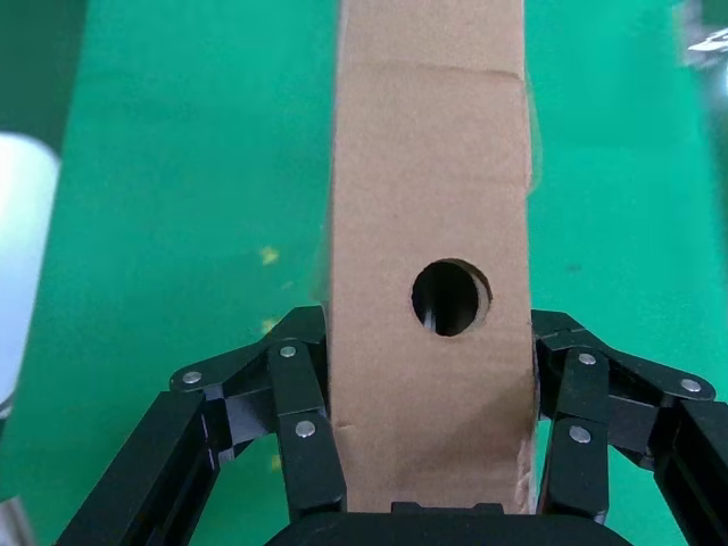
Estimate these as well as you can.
Point (160, 41) appears at a camera distance of 480 mm.
In this image, point (634, 270) is behind point (638, 482) by roughly 63 mm.
The distance between the camera and point (223, 332) comes out to 414 mm.
Between point (175, 207) and point (634, 270), the distance is 429 mm.
